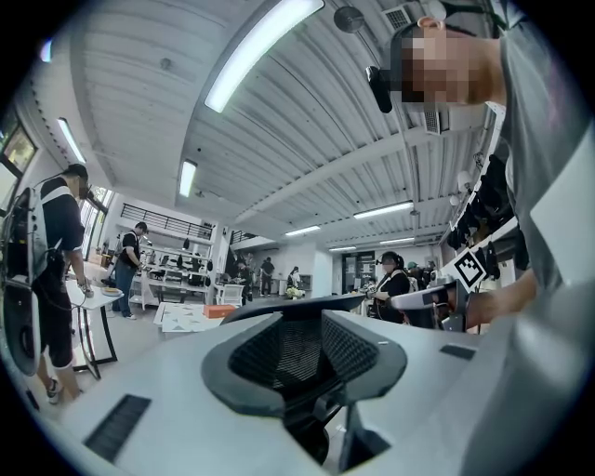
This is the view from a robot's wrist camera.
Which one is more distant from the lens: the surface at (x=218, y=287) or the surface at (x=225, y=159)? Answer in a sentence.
Comparing how far the surface at (x=218, y=287) and the surface at (x=225, y=159) are from the camera, the farther is the surface at (x=218, y=287).

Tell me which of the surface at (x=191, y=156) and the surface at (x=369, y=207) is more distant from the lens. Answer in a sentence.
Of the surface at (x=191, y=156) and the surface at (x=369, y=207), the one with the larger depth is the surface at (x=369, y=207).

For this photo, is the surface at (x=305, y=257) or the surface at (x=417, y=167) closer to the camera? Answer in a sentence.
From the camera's viewpoint, the closer of the surface at (x=305, y=257) and the surface at (x=417, y=167) is the surface at (x=417, y=167).

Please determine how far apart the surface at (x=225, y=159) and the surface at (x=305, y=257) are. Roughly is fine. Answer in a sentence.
The straight-line distance between the surface at (x=225, y=159) and the surface at (x=305, y=257) is 4.2 m.

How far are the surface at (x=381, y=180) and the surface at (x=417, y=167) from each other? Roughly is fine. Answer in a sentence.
The vector from the surface at (x=381, y=180) to the surface at (x=417, y=167) has a length of 0.7 m.

